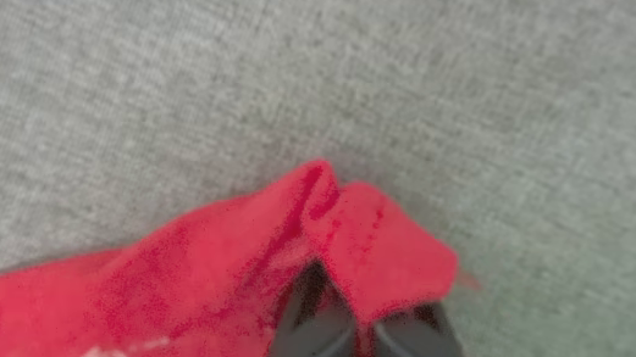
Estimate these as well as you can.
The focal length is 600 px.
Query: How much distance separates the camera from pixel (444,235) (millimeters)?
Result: 92 mm.
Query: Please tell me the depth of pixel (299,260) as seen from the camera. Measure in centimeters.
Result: 8.7 cm.
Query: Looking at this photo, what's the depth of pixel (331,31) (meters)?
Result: 0.089 m.
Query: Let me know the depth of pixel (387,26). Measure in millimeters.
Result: 90 mm.
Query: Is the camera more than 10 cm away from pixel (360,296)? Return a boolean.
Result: False
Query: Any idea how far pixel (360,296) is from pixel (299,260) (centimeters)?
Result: 1.2 cm.
